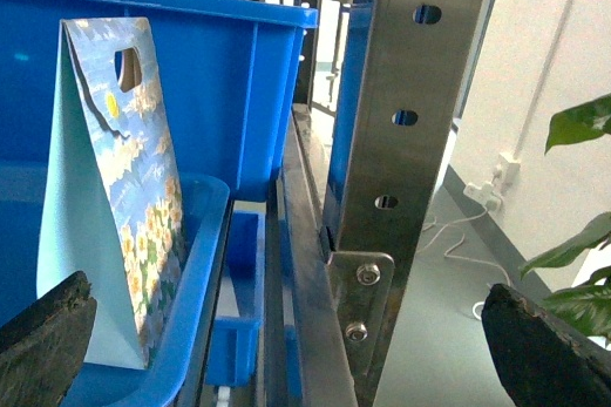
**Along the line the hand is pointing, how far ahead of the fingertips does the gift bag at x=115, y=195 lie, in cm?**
9.2 cm

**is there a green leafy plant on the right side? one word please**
yes

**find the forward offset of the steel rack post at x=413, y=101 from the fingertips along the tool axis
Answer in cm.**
14.4 cm

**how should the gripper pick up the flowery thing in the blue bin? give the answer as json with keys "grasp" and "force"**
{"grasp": "pinch the top edge near the cut-out handle", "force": "gentle, so it doesn't crumple"}

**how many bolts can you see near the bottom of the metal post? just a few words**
two bolts

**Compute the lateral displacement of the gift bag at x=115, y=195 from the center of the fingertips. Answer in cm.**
6.6 cm left

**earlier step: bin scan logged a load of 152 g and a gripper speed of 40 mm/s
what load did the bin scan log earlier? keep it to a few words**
152 g

